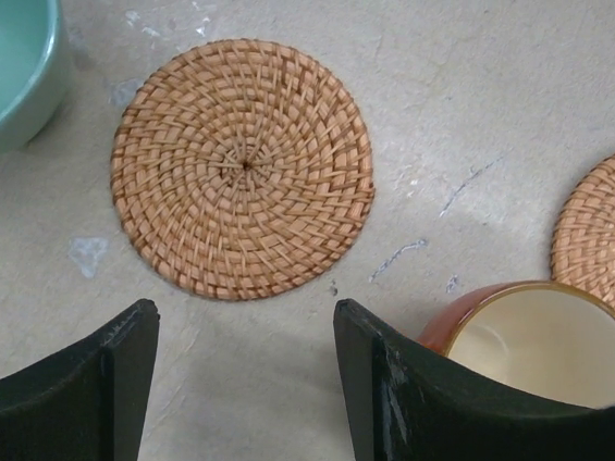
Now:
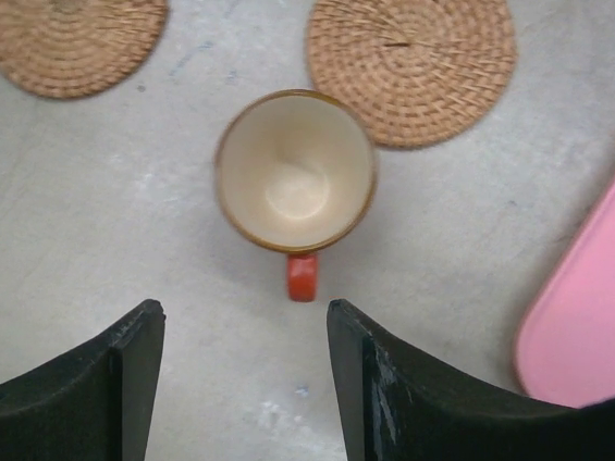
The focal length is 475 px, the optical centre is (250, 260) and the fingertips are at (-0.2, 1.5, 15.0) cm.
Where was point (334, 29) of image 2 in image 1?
[592, 242]
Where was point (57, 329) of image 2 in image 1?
out of view
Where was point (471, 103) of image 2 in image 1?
out of view
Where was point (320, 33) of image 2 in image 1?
[574, 245]
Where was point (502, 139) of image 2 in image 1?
out of view
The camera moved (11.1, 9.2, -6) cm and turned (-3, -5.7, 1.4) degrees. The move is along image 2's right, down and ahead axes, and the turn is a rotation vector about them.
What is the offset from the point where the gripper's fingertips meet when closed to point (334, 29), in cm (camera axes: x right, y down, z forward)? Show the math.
In image 1: (592, 242)
Lens distortion: small
Without the rotation = (592, 242) rotated by (3, 5.7, -1.4) degrees = (670, 205)
Disparity in x = 670 - 334 = 336 px
Pixels from centre = 670 - 250 = 420 px
Depth = (focal length * move right - pixels from centre * move ahead) / disparity = (475 * 11.1 - 420 * (-6)) / 336 = (5272.5 - (-2520)) / 336 = 7792.5 / 336 = 23.2 cm
Right of the camera = (x - centre x) * depth / focal length = (334 - 250) * 23.2 / 475 = 4.1 cm
Down from the camera = (y - centre y) * depth / focal length = (29 - 260) * 23.2 / 475 = -11.3 cm
From the fingertips = (right, down, depth) - fingertips = (4.1, -11.3, 23.2) - (-0.2, 1.5, 15.0) = (4.3, -12.8, 8.2) cm
Between the fingers? no
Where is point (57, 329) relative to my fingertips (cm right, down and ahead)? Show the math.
In image 1: out of view, so can't triangulate
Depth ≈ 25.6 cm
Right of the camera = (x - centre x) * depth / focal length = (57 - 250) * 25.6 / 475 = -10.4 cm
Down from the camera = (y - centre y) * depth / focal length = (329 - 260) * 25.6 / 475 = 3.7 cm
From the fingertips = (right, down, depth) - fingertips = (-10.4, 3.7, 25.6) - (-0.2, 1.5, 15.0) = (-10.2, 2.2, 10.6) cm
Between the fingers? no
